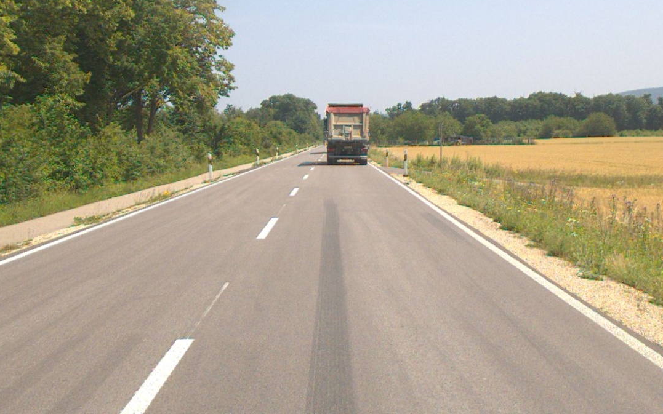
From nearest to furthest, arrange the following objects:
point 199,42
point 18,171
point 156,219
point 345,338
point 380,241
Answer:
point 345,338
point 380,241
point 156,219
point 18,171
point 199,42

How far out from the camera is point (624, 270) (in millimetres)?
12038

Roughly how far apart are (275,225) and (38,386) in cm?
1141

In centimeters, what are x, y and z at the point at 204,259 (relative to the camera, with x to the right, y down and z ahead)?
(-167, 64, 1314)

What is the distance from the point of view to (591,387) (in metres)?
6.39

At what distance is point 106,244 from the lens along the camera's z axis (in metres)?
15.8

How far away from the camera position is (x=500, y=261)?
12787 millimetres

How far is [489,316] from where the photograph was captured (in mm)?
8827

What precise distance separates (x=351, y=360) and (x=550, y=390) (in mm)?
1464

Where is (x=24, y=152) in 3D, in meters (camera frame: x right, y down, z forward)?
(-8.49, -1.44, 27.76)

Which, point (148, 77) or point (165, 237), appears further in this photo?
point (148, 77)

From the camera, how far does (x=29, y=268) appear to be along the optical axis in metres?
13.2

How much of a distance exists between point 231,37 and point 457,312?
2680 inches

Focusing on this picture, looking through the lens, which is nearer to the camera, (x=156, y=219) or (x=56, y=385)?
(x=56, y=385)

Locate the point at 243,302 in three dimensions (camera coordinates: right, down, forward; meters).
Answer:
(-0.83, 0.85, 9.47)

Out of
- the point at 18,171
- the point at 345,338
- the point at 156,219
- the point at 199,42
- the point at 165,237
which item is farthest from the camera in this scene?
the point at 199,42

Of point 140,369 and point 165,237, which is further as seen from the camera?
point 165,237

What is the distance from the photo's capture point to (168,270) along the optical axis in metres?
12.1

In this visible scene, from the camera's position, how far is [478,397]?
20.1 feet

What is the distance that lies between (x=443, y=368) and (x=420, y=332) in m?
1.22

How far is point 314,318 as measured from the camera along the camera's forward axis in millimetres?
8753

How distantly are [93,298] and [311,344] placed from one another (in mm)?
3238

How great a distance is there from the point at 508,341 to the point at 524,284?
3.12 m
